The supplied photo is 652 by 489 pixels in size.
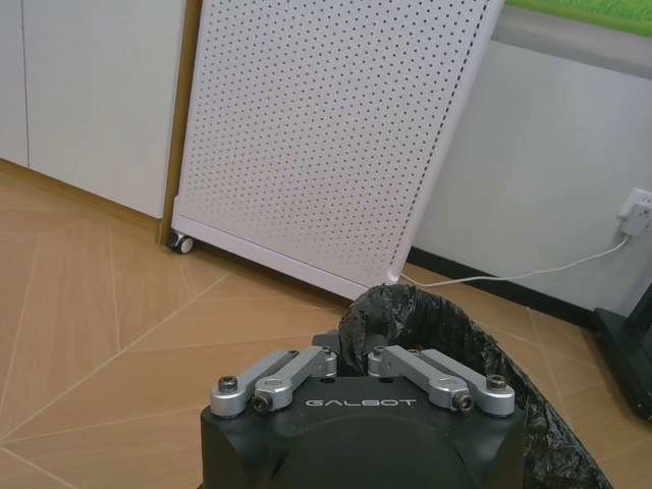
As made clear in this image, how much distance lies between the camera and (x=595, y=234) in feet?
3.817

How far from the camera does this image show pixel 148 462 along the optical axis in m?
0.509

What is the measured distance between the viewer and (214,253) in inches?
41.41

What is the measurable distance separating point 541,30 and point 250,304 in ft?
3.363

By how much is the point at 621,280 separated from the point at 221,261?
1157 millimetres

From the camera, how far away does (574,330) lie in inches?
48.01

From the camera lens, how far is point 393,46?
719 mm

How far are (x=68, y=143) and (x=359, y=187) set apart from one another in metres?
0.730

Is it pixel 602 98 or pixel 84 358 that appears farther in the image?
pixel 602 98

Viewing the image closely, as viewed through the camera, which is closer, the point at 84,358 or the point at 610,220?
the point at 84,358

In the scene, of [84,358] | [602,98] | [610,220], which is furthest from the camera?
[610,220]

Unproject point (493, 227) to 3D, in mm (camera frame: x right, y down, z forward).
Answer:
(514, -70, 1243)

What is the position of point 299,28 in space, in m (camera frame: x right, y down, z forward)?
(-0.055, -0.421, 0.755)

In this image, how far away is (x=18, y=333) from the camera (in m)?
0.642

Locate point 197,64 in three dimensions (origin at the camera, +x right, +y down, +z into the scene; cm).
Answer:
(-27.5, -38.9, 83.7)

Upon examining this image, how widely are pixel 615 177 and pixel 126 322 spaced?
126.9 centimetres

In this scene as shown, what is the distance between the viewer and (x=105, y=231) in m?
1.001

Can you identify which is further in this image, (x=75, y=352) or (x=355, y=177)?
(x=355, y=177)

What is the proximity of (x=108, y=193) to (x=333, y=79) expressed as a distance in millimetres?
627

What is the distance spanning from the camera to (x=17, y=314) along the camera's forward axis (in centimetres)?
68.0

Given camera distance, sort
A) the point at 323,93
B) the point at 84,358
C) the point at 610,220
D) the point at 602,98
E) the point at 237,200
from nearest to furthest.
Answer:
the point at 84,358
the point at 323,93
the point at 237,200
the point at 602,98
the point at 610,220

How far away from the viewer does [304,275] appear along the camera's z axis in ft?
3.020

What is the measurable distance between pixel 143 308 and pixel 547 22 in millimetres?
1198
